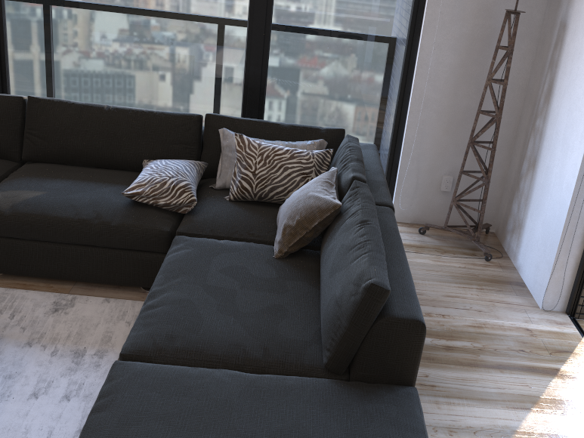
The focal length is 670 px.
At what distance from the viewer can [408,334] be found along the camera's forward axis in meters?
2.12

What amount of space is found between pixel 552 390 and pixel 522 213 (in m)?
1.32

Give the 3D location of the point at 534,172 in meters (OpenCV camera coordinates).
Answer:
(1.37, -0.26, 3.74)

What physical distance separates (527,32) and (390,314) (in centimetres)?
247

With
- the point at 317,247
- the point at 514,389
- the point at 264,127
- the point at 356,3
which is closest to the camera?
the point at 514,389

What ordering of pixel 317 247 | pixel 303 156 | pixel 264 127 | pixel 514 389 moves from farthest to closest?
pixel 264 127 > pixel 303 156 > pixel 317 247 > pixel 514 389

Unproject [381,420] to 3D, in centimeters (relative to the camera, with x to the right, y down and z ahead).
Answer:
(26, 59, 198)

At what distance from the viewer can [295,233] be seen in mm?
2882

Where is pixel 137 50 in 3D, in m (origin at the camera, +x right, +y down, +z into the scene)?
(-0.94, -1.02, 4.07)

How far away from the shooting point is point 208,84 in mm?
4132

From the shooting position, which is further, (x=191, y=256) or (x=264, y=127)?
(x=264, y=127)

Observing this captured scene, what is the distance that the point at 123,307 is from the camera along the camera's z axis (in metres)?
3.09

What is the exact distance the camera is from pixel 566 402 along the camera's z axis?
2744mm

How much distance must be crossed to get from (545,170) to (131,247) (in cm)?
219

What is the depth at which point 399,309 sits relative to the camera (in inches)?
84.9

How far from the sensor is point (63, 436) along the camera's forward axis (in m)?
2.31

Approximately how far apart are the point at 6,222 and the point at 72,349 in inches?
29.1

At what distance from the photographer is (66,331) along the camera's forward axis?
9.43ft

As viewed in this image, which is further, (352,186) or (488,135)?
(488,135)

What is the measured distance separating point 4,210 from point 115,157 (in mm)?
719

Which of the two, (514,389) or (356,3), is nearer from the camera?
(514,389)

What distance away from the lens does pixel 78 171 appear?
142 inches

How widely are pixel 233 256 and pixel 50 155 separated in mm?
1435
